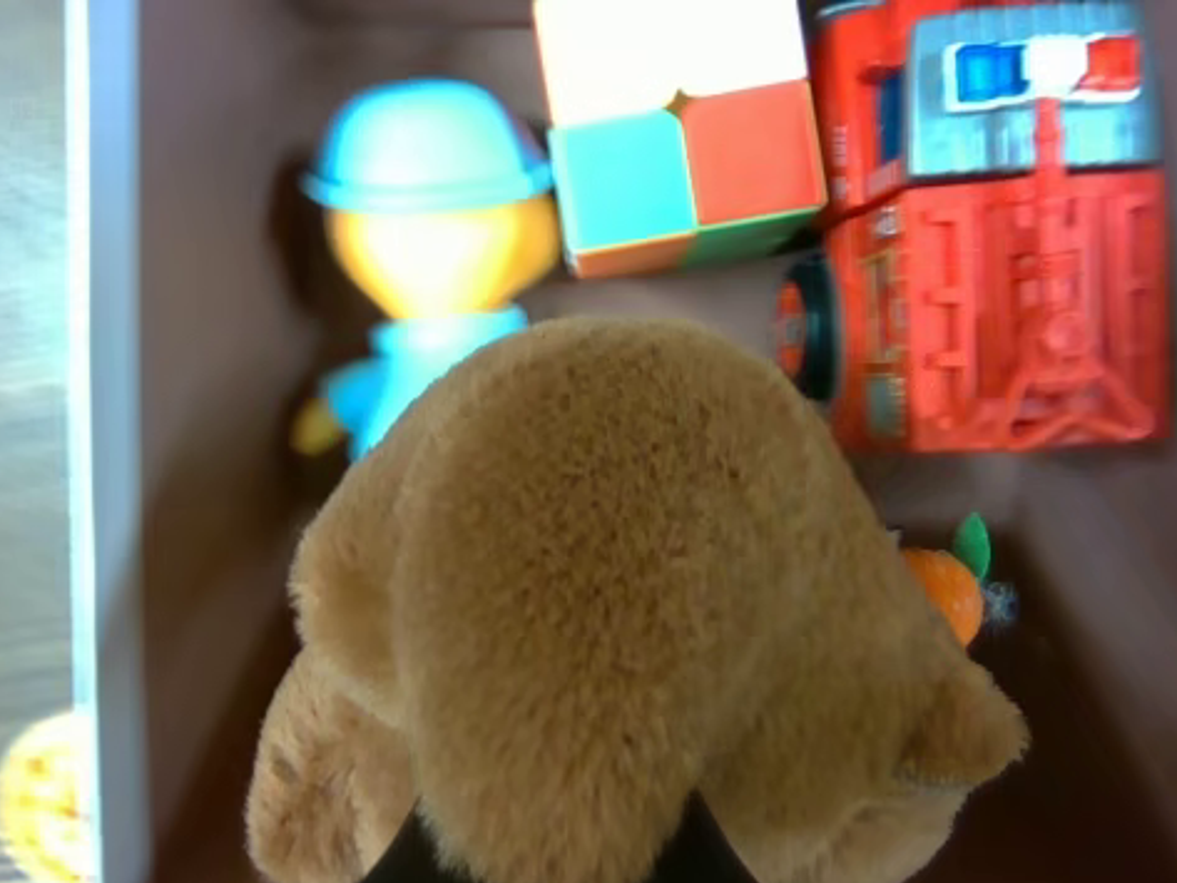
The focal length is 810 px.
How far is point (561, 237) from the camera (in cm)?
18.0
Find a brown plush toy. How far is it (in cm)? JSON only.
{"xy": [625, 633], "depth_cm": 7.4}
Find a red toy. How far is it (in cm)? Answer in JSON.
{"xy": [974, 309], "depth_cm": 14.0}
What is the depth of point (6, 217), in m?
0.219
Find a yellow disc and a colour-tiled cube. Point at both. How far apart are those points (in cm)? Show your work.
Yellow disc: pixel (38, 819), depth ≈ 20.4 cm
Colour-tiled cube: pixel (685, 147), depth ≈ 15.8 cm
Gap across the image ≈ 22.1 cm
Depth gap = 20.4 - 15.8 = 4.6 cm
Distance = sqrt(gap across the image^2 + depth gap^2) = sqrt(22.1^2 + 4.6^2) = 22.6 cm
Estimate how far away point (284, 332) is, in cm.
19.2
